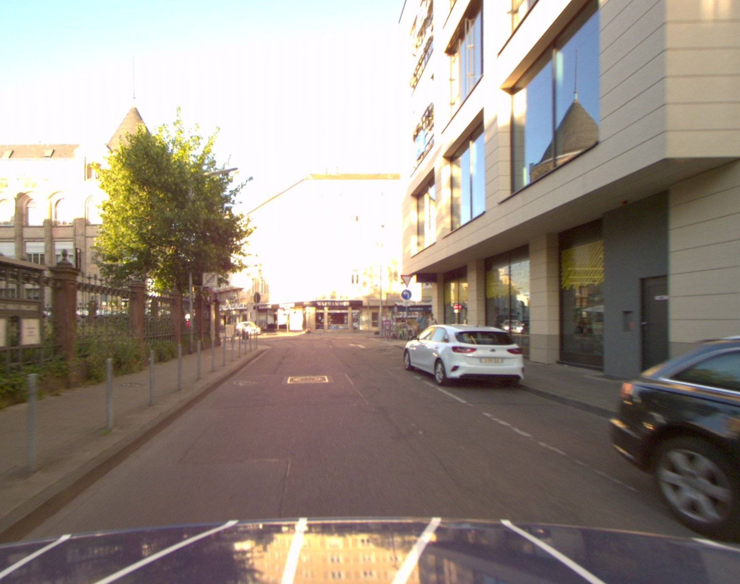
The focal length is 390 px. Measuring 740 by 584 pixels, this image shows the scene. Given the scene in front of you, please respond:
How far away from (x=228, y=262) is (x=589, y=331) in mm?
24225

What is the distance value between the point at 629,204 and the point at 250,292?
174 ft

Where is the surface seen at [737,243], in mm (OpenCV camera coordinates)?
(5698, -720, 7469)

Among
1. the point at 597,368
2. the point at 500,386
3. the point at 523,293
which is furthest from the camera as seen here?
the point at 523,293

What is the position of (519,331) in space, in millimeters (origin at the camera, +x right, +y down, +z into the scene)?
(13936, 3988, 40965)

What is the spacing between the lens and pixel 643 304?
31.1 feet

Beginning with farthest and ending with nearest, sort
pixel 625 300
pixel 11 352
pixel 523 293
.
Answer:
pixel 523 293, pixel 625 300, pixel 11 352

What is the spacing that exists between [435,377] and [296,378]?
12.6 feet

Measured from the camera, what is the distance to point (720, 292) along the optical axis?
7651mm

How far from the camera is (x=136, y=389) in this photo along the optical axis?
7857 mm

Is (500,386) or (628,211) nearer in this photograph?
(500,386)

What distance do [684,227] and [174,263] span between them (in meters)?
16.7

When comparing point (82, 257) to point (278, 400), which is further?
point (82, 257)

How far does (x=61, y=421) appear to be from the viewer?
5142 mm

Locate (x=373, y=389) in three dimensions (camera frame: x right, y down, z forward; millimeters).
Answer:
(10, 2298, 9210)

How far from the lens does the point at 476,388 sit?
10024 millimetres

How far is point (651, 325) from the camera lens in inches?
364

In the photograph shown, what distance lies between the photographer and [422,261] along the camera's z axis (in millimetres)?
20263

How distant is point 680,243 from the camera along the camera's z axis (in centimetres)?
842

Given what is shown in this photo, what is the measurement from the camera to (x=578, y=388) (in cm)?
950

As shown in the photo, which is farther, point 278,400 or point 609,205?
point 609,205

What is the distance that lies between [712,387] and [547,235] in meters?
9.63

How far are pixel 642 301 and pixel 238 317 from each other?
2270 inches
